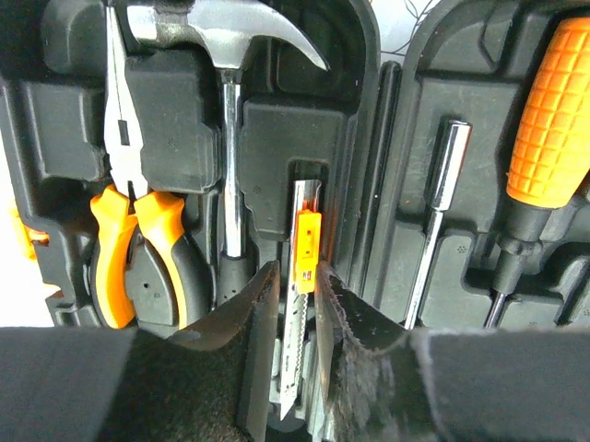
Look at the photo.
A tool is carried from the pliers @ (159, 209) straight over to the fat orange-handled screwdriver @ (549, 165). Does it head right or left in the picture?
right
Assuming the lens faces north, is the hammer @ (224, 27) west or east of the fat orange-handled screwdriver @ (549, 165)?
west
Moving your eyes upward from the bottom of the picture, which do you hit first: the hammer @ (224, 27) or the fat orange-handled screwdriver @ (549, 165)?
the fat orange-handled screwdriver
With 12 o'clock as straight ahead, which is closer to the direction of the pliers @ (159, 209) for a viewer at the camera looking where it looks: 9 o'clock or 3 o'clock?
9 o'clock
